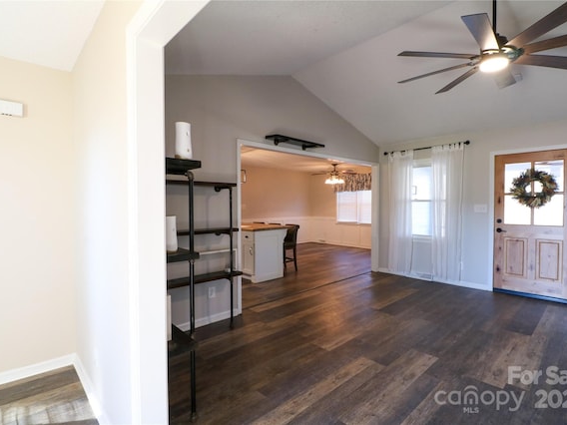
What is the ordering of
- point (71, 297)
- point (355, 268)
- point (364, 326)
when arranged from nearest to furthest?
point (71, 297) → point (364, 326) → point (355, 268)

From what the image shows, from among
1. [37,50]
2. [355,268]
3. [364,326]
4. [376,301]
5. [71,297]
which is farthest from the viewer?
[355,268]

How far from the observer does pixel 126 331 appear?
1.48 meters

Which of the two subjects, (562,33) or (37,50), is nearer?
(37,50)

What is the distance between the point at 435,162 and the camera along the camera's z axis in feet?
16.4

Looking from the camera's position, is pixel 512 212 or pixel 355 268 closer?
pixel 512 212

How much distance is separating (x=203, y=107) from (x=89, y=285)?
2.09 metres

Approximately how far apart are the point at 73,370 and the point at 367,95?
15.0 feet

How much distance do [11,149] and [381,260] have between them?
18.1ft

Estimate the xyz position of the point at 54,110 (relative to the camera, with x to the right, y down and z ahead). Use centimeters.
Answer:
(-187, -84, 251)

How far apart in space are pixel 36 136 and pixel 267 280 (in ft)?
12.2

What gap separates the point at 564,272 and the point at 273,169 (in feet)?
23.5

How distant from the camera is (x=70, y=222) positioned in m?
2.58

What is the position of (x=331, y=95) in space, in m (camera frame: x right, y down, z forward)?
(0.73, -1.76, 4.48)

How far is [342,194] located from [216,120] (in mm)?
6774

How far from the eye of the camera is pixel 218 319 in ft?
11.4

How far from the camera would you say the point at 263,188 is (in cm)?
923

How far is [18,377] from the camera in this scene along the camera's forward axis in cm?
241

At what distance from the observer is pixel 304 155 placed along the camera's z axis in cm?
449

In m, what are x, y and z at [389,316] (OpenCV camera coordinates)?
(1.28, 1.25, 3.56)

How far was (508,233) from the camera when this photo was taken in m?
4.38

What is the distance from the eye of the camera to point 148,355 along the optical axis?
55.0 inches

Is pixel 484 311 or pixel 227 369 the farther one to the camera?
pixel 484 311
